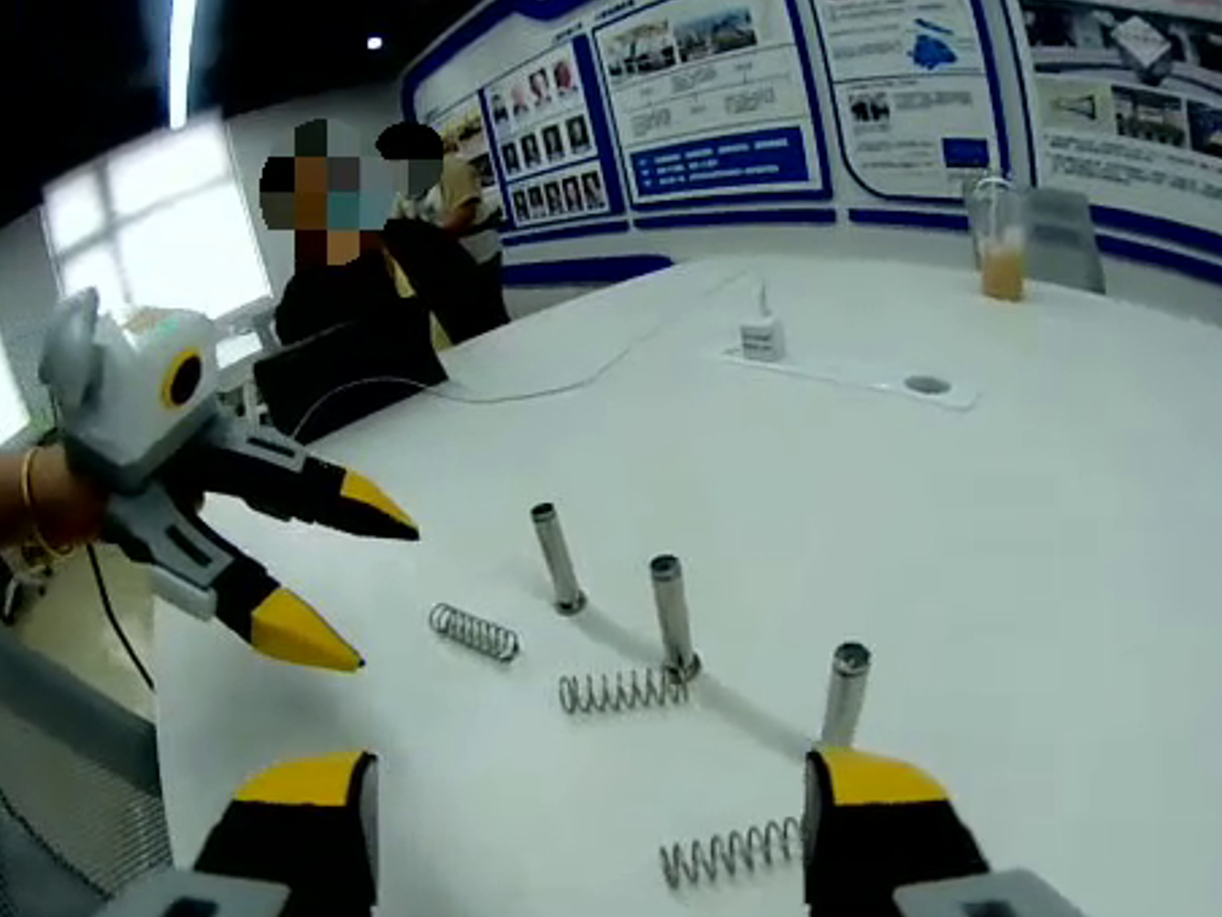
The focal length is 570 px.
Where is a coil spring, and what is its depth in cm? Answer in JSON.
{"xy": [633, 688], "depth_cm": 22.4}
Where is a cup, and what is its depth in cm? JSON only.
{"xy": [996, 201], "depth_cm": 55.2}
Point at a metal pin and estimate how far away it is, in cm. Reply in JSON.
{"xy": [569, 599], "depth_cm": 27.9}
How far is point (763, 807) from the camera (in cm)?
16.8
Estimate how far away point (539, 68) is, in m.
2.679
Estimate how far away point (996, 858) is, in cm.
12.0
